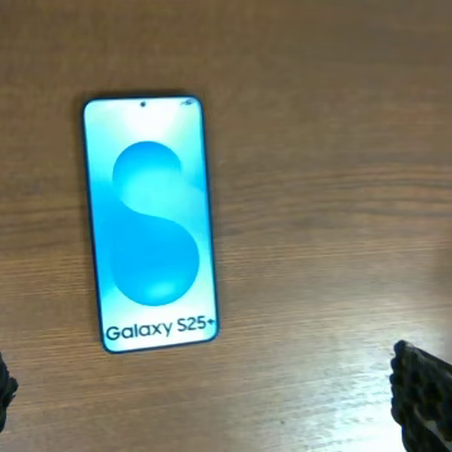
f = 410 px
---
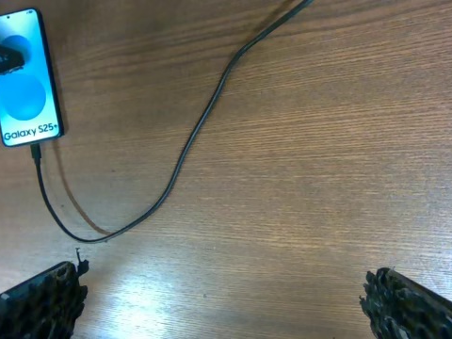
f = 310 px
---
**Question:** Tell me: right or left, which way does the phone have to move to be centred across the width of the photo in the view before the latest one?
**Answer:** right

